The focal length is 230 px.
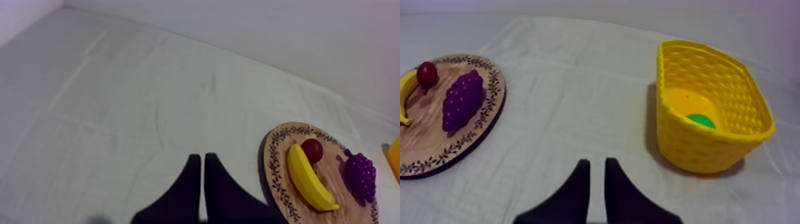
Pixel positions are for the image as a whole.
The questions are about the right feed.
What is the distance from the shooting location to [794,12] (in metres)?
0.469

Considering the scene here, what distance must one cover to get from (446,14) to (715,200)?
2.871ft

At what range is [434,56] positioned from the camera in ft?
1.386

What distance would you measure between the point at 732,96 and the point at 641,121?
18.1cm

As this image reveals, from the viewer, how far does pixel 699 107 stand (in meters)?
0.412

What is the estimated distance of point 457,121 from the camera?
0.922 ft

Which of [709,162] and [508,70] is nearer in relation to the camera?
[709,162]

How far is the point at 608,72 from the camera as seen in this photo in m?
0.451

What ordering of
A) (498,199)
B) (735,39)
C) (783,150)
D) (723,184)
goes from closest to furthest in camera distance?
(498,199)
(723,184)
(783,150)
(735,39)

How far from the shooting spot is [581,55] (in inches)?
18.87

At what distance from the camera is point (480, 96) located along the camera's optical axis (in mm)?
326

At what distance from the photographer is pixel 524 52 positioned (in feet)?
1.529

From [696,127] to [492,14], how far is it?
64.0 centimetres

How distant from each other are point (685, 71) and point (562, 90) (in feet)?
0.753

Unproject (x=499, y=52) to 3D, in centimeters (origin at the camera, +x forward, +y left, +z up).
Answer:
(45.6, 23.4, 13.3)

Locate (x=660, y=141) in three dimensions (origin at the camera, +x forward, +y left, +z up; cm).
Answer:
(31.1, -7.4, -4.0)

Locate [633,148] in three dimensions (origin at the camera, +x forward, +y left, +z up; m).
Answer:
(0.329, -0.039, -0.051)

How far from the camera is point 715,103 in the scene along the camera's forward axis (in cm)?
41.7

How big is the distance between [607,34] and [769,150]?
0.459m

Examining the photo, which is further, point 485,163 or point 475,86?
point 475,86

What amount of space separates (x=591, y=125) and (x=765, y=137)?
24.8cm

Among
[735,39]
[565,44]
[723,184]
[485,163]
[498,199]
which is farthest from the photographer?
[735,39]

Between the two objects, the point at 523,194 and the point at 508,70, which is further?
the point at 508,70
